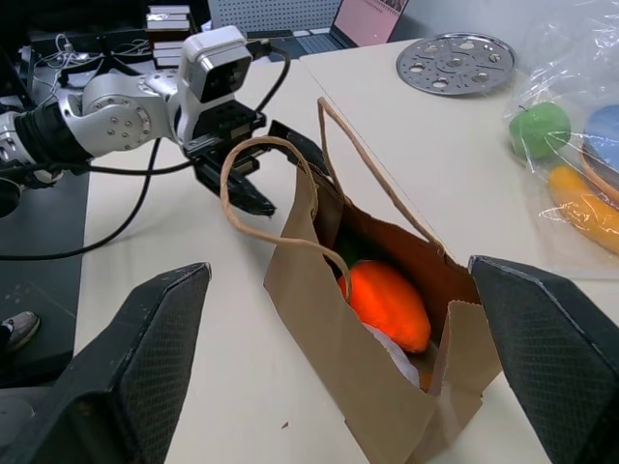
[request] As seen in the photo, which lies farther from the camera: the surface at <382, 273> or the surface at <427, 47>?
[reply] The surface at <427, 47>.
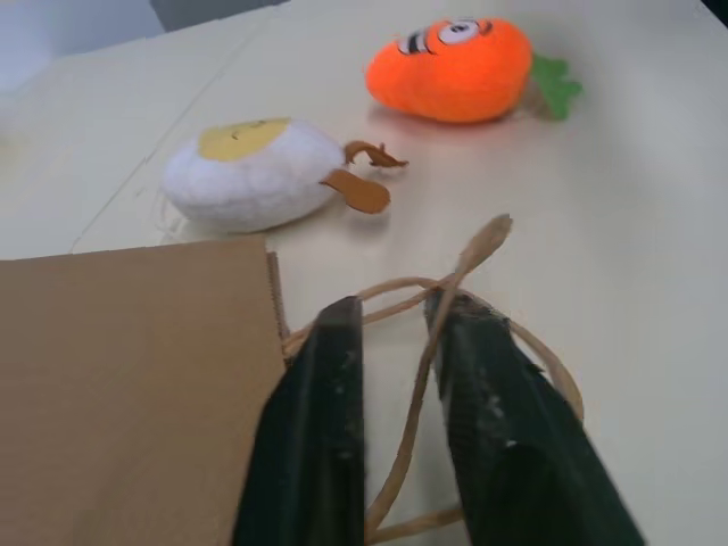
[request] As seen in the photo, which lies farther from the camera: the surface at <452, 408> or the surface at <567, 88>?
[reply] The surface at <567, 88>.
